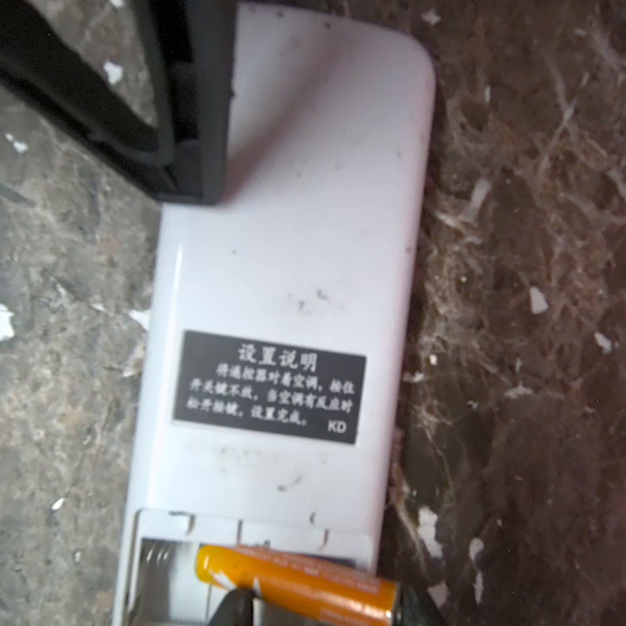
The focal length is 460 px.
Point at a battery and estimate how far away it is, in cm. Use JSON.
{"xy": [296, 581], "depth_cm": 9.0}
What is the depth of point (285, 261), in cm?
9.2
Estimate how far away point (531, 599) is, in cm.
11.5
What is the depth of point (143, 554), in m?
0.093
